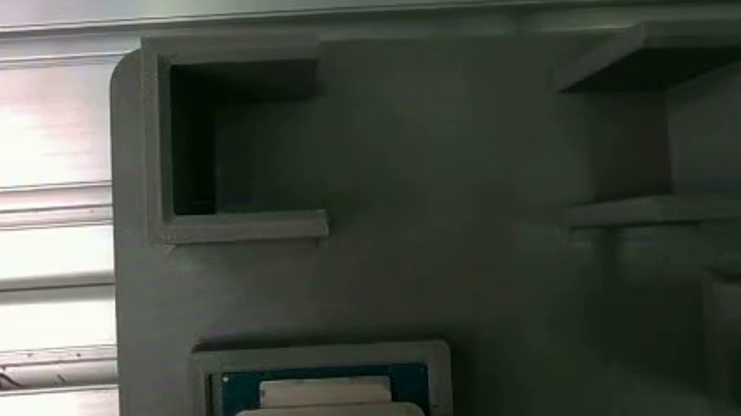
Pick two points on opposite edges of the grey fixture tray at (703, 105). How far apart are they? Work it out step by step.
Actual size ≈ 3.8 cm
Edges: (681, 24), (694, 221)
Apparent size = √((694 − 681)² + (221 − 24)²) = 197 px
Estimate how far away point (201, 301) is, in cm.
16.3
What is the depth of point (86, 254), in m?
0.169
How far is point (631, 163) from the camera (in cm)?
16.6
